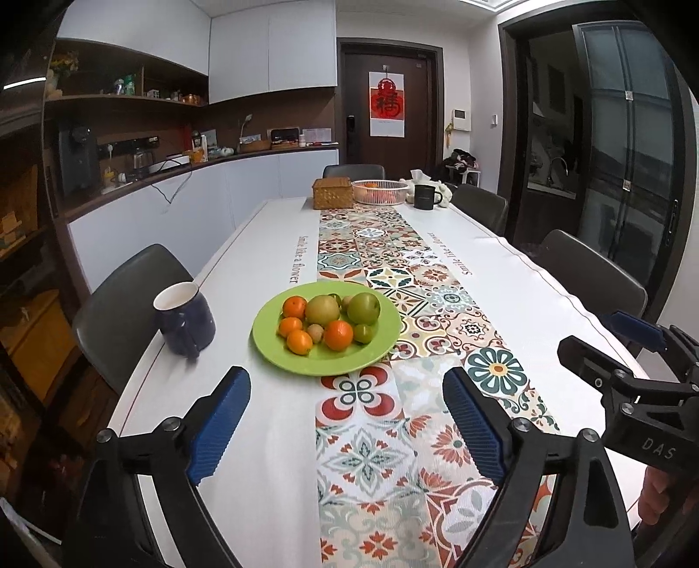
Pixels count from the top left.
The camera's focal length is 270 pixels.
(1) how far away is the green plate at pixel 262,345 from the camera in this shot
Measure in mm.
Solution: 348 millimetres
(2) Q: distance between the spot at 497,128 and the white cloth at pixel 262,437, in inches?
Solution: 92.3 inches
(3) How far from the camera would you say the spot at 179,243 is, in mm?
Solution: 1183 millimetres
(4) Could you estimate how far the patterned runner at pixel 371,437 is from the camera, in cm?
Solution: 25.4 centimetres
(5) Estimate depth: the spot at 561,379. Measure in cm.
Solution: 28.5 centimetres
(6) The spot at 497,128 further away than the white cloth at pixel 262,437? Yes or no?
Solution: Yes
